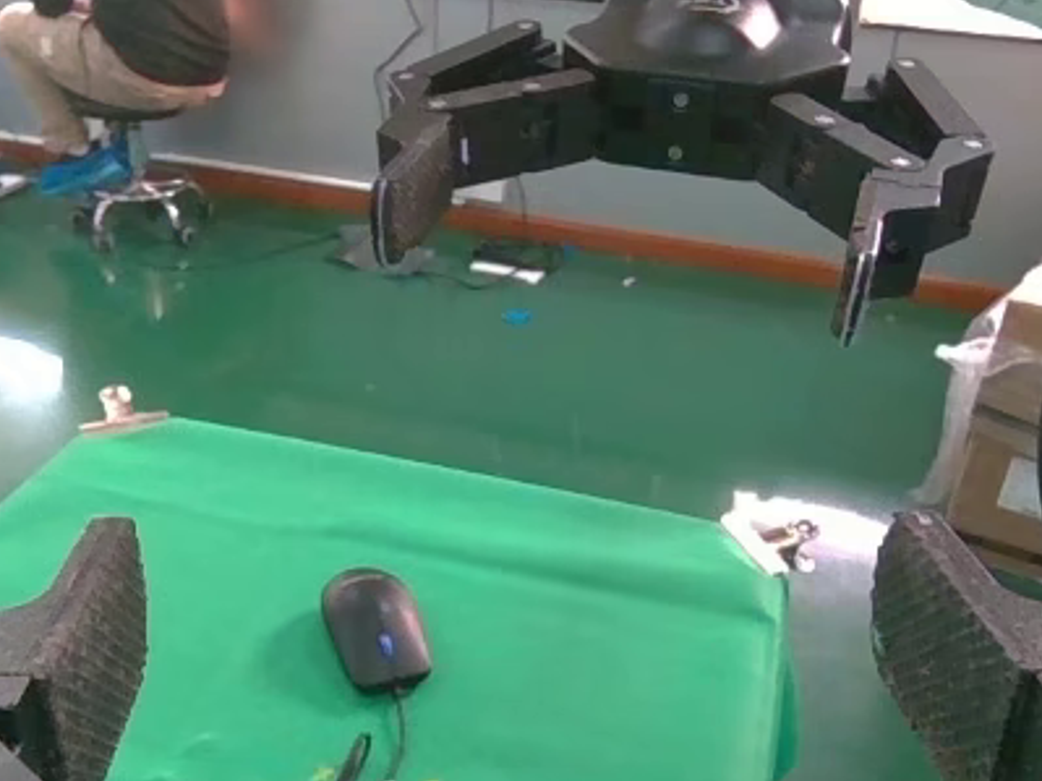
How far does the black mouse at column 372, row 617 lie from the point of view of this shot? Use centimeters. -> 72.8 centimeters
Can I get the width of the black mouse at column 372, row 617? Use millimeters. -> 58 millimeters
